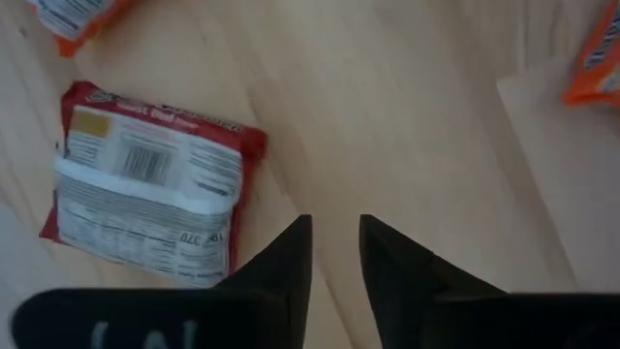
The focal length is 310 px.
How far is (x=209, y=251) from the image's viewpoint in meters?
0.19

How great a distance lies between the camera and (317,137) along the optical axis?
0.659ft

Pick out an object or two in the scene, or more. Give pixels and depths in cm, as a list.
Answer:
- red-silver packet [150,184]: 19.2 cm

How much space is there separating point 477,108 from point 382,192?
75 mm

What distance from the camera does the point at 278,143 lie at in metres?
0.20

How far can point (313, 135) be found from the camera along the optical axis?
0.660 feet

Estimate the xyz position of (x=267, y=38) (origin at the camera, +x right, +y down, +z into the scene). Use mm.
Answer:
(-29, -91, 204)

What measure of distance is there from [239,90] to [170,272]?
124 mm

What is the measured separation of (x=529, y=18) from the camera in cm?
17.7

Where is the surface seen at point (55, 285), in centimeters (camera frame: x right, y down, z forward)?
(-19.9, 8.4, 24.0)

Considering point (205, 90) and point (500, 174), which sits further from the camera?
point (205, 90)

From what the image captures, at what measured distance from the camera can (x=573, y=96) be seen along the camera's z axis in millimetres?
156

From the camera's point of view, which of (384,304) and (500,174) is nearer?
(384,304)

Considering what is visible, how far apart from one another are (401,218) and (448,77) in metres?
0.09

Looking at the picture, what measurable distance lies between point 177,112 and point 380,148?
0.431 feet

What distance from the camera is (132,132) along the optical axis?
0.19 metres

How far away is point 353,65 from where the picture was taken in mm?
195
